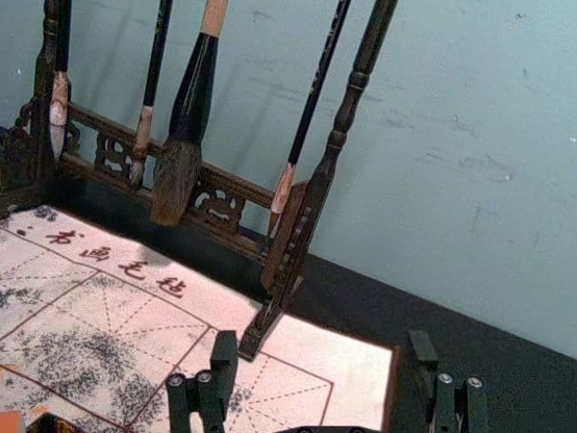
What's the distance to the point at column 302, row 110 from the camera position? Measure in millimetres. It's roughly 411 mm from the lens.
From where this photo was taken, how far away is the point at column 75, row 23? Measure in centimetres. It's about 44.5 cm away.
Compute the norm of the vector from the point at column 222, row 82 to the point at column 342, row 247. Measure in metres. approx 0.214 m
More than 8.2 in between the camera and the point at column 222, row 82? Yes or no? Yes
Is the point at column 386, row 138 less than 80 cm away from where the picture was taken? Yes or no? Yes
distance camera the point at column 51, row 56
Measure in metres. Estimated at 0.327 m.
